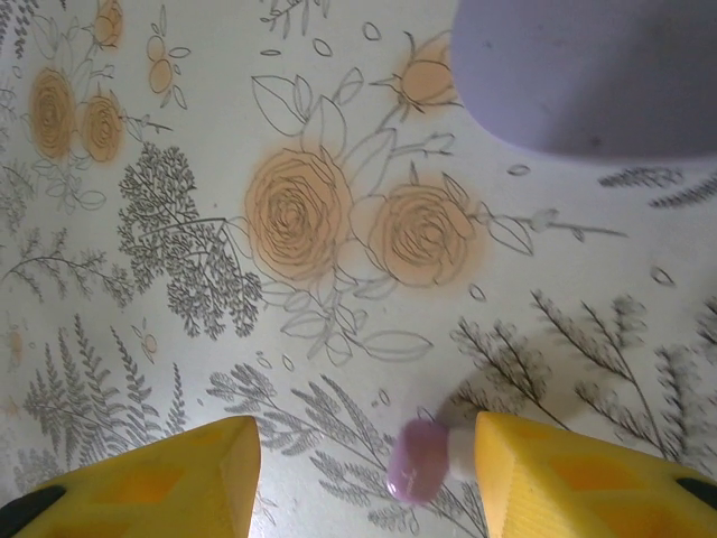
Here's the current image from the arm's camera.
Estimate, in the real 3D scene, the distance from the surface at (436, 141) to the surface at (357, 434).
A) 8cm
B) 29cm
C) 16cm
A
For this image, determine the depth of the surface at (545, 165).
A) 17cm
B) 10cm
C) 5cm
D) 3cm
B
Less than 23cm from the camera: is that where the surface at (357, 434) is?
A) Yes
B) No
A
Of the two, the surface at (192, 72) and the surface at (341, 281), which one is farther back?
A) the surface at (341, 281)
B) the surface at (192, 72)
B
So how far away from us is the surface at (436, 181) in this picture?
A) 5cm
B) 11cm
B
Which is closest to the camera between the surface at (547, 480) and the surface at (436, 141)?
A) the surface at (436, 141)
B) the surface at (547, 480)
B
